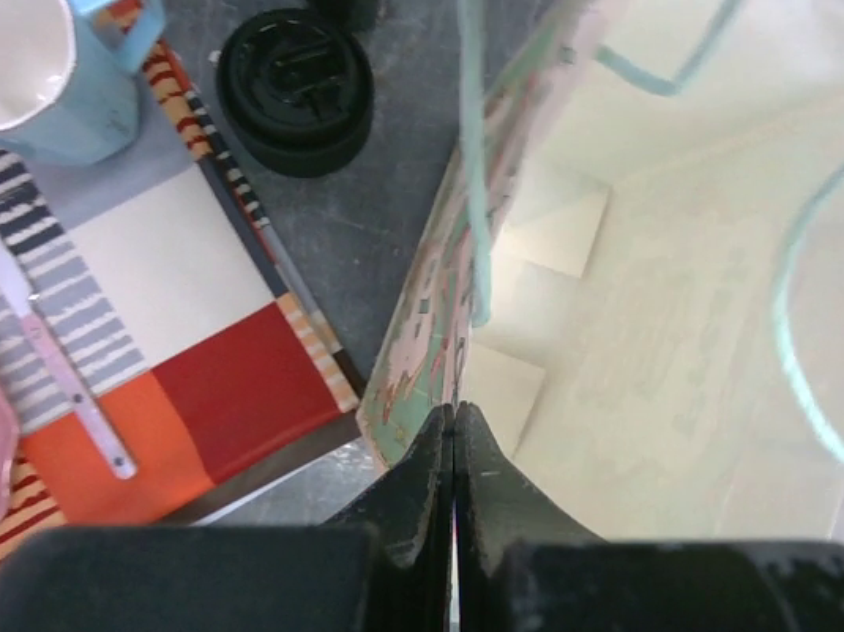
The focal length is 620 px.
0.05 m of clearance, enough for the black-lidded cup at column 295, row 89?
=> Nope.
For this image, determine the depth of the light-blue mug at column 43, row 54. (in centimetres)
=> 31.4 cm.
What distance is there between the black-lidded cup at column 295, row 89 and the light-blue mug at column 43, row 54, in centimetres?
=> 12.6 cm.
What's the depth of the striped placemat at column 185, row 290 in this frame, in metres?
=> 0.389 m.
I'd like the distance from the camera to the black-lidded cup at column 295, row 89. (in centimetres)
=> 34.7 cm.
